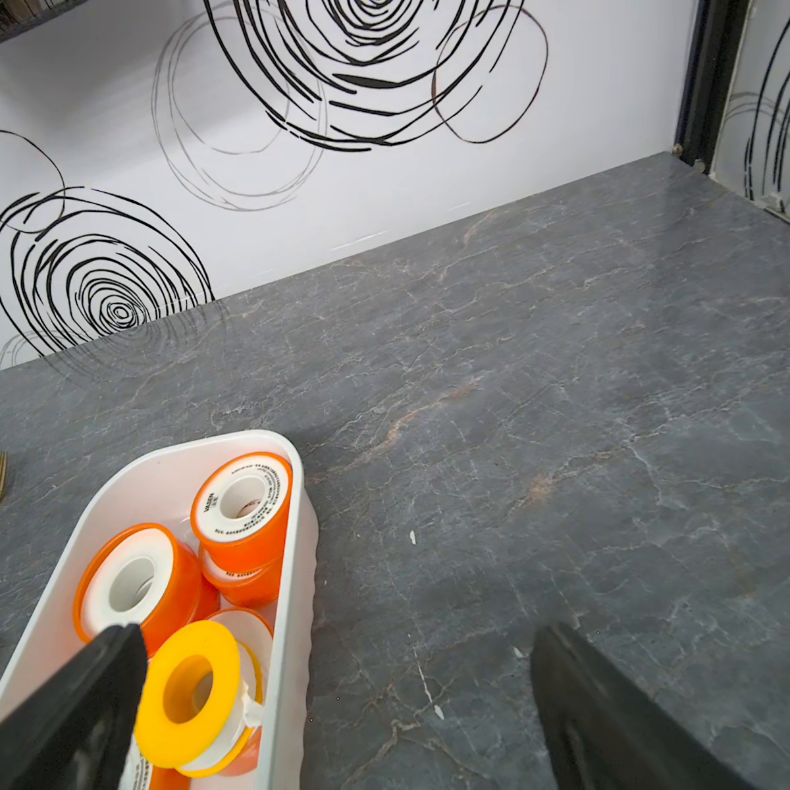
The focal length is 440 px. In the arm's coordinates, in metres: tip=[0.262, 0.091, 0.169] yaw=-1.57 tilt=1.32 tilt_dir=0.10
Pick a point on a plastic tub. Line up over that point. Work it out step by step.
Plastic tub: pixel (149, 492)
Where the gripper would land: (466, 789)
Error right in the picture ≈ -0.192 m
Error up in the picture ≈ 0.161 m
Picture right, in the arm's axes = (cos(yaw), sin(yaw)) = (cos(-1.57), sin(-1.57)) = (0.001, -1.000)
Picture up, in the arm's axes = (-sin(yaw), cos(yaw)) = (1.000, 0.001)
Move = error right × picture right + error up × picture up = -0.192 × (0.001, -1.000) + 0.161 × (1.000, 0.001) = (0.161, 0.192) m
New position = tip + move = (0.262, 0.091) + (0.161, 0.192) = (0.423, 0.283) m
Distance to move = √(0.161² + 0.192²) = 0.251 m
Already lined up (within 0.02 m)? 0.251 ≥ 0.02, so no
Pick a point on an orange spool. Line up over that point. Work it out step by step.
Orange spool: pixel (241, 500)
Where the gripper would land: (466, 789)
Error right in the picture ≈ -0.110 m
Error up in the picture ≈ 0.135 m
Picture right, in the arm's axes = (cos(yaw), sin(yaw)) = (cos(-1.57), sin(-1.57)) = (0.001, -1.000)
Picture up, in the arm's axes = (-sin(yaw), cos(yaw)) = (1.000, 0.001)
Move = error right × picture right + error up × picture up = -0.110 × (0.001, -1.000) + 0.135 × (1.000, 0.001) = (0.135, 0.110) m
New position = tip + move = (0.262, 0.091) + (0.135, 0.110) = (0.397, 0.201) m
Distance to move = √(0.135² + 0.110²) = 0.174 m
Already lined up (within 0.02 m)? 0.174 ≥ 0.02, so no
